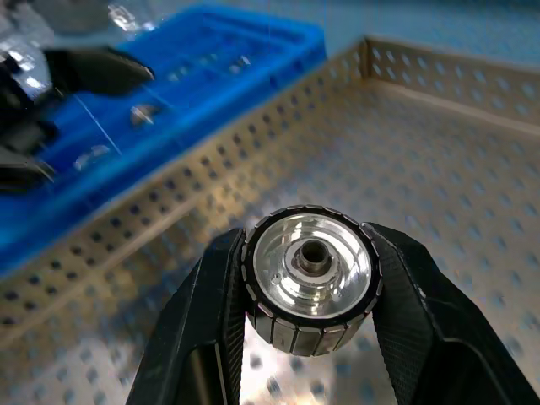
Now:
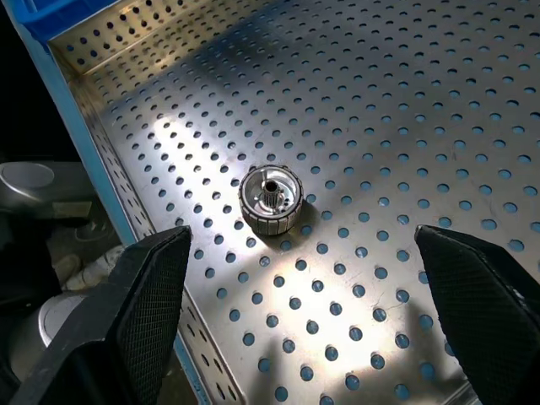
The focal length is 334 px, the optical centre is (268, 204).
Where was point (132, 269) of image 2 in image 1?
on the gripper
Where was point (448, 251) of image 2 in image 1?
on the gripper
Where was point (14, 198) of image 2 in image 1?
out of view
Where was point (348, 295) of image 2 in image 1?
out of view
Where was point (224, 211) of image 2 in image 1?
out of view
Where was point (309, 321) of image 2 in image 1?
out of view
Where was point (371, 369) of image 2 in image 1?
out of view
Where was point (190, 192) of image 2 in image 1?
out of view
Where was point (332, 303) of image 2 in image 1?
out of view
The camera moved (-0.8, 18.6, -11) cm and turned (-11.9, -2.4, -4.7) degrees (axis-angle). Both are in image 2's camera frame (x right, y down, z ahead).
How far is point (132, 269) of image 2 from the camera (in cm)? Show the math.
Match in image 1: it moves with the camera, so can't triangulate
Depth by eye ≈ 7.2 cm
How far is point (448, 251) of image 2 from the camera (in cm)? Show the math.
Match in image 1: it moves with the camera, so can't triangulate
Depth by eye ≈ 8.9 cm
